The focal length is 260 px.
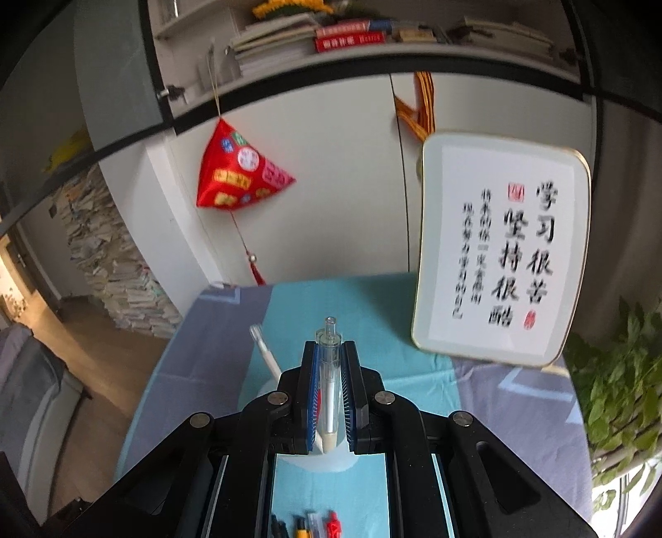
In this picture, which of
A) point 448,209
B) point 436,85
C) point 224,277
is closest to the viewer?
point 448,209

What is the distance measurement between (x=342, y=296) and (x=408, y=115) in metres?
0.357

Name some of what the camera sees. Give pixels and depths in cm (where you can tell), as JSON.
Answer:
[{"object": "plant", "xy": [621, 397]}, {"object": "framed calligraphy board", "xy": [501, 248], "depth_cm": 21.0}, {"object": "clear white pen", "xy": [329, 381]}, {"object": "cup", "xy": [327, 457]}]

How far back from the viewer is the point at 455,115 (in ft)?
1.218

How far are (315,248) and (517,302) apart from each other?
1.588ft

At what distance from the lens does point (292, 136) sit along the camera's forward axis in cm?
44.9

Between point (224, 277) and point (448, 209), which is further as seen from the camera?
point (224, 277)

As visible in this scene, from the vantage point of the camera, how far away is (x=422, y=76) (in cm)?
33.3

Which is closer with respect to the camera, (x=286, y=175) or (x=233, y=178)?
(x=233, y=178)

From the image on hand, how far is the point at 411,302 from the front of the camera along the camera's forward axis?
34.4 centimetres

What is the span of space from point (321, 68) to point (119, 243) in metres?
0.943

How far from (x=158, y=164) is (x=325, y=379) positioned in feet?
2.062

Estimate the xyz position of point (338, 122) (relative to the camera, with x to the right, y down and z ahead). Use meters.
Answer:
(0.018, -0.309, 0.423)

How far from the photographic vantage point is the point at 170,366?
12.96 inches

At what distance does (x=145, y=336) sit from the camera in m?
1.186

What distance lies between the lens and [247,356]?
326mm

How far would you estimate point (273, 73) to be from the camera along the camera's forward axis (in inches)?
14.67

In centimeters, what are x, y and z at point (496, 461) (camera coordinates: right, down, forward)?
(4.6, 4.9, 4.6)
